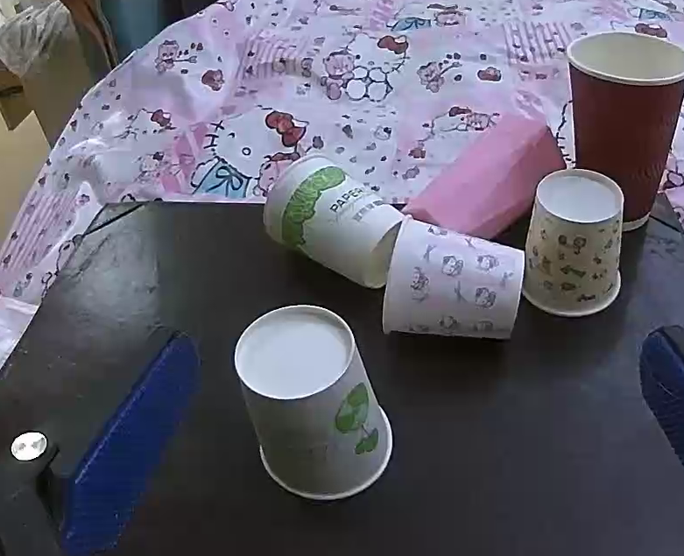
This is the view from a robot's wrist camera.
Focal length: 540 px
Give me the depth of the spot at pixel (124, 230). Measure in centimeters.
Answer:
44.1 cm
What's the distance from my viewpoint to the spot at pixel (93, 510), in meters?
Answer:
0.075 m
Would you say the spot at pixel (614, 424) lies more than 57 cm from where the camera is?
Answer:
No
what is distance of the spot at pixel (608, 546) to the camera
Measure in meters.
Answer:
0.211 m
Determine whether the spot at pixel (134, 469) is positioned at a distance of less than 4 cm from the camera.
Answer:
No
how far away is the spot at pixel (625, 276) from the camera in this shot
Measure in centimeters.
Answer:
32.6 cm
